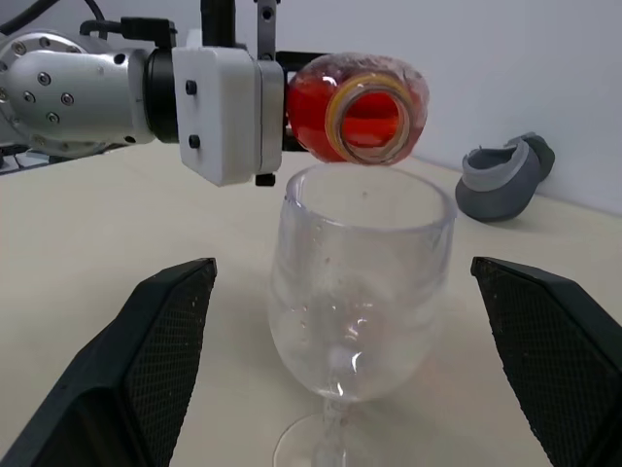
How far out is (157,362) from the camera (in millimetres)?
66

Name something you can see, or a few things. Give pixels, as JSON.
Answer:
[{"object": "glass", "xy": [357, 282]}]

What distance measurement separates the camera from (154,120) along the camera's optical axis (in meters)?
0.194

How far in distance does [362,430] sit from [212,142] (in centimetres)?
19.5

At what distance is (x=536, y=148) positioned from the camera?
54.8 centimetres

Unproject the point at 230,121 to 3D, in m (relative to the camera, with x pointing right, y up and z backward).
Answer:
(-0.031, 0.047, -0.158)

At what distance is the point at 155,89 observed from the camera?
18.7cm

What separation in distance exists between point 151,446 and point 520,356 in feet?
0.245

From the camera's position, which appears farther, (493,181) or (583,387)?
(493,181)

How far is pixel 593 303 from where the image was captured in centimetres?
7.1

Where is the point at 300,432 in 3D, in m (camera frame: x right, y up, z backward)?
(-0.003, -0.125, -0.241)

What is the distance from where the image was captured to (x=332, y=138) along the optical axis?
15.4 cm

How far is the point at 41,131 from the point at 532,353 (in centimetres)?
23.1

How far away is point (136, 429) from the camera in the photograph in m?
0.060

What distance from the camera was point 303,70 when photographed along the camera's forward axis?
0.165 m

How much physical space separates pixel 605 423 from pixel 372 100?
12.1 centimetres

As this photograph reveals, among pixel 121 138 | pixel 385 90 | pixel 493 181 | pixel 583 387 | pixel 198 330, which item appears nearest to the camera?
pixel 583 387

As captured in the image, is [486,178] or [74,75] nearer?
[74,75]
